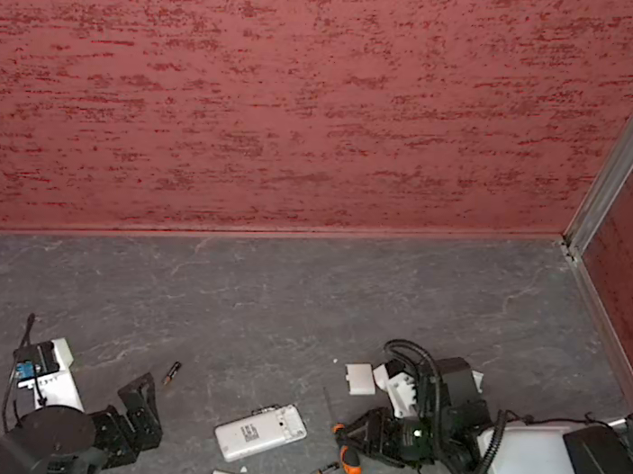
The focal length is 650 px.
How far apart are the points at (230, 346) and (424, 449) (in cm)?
37.0
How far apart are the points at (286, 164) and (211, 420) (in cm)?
46.1
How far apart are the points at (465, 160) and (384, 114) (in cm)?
18.6
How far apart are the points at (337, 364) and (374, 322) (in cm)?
11.5
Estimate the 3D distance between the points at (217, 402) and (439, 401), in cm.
35.5
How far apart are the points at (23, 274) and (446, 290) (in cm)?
76.3
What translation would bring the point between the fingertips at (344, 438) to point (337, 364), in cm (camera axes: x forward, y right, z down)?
10.1, 0.5, -9.8
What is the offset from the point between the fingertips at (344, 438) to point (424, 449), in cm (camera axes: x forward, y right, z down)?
-12.2, 8.3, -1.3
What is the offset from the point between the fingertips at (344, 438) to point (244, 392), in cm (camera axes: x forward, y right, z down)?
6.7, -14.6, -5.8
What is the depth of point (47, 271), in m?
1.188
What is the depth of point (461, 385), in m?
0.789
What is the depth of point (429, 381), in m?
0.810
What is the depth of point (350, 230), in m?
1.270
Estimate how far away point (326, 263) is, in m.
1.210
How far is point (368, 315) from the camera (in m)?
1.129
